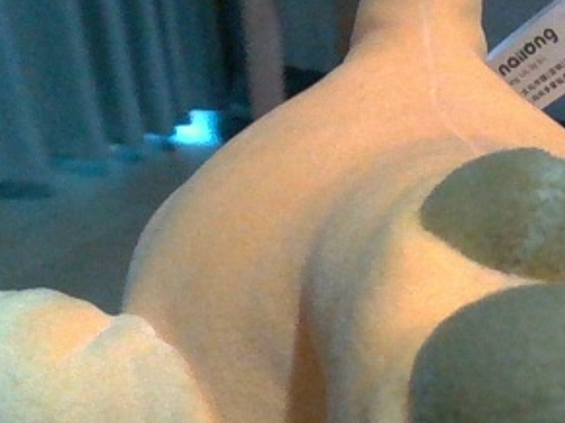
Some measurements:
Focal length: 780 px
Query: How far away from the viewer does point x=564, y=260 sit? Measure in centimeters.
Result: roughly 7.1 centimeters
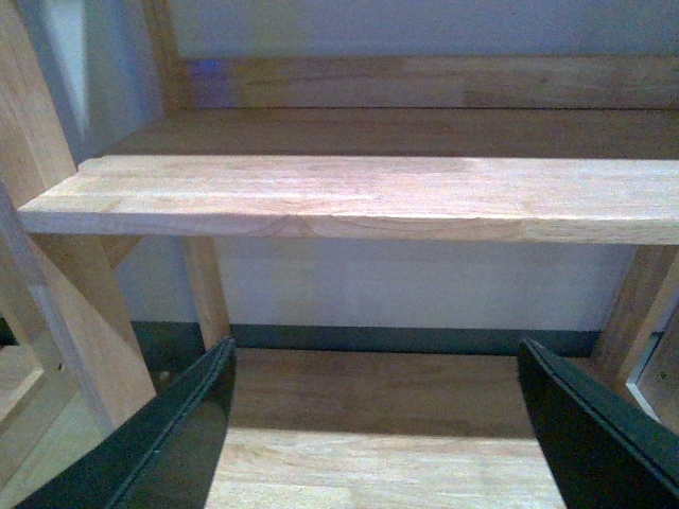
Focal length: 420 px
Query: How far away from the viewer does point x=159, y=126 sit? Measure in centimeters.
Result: roughly 43.3 centimeters
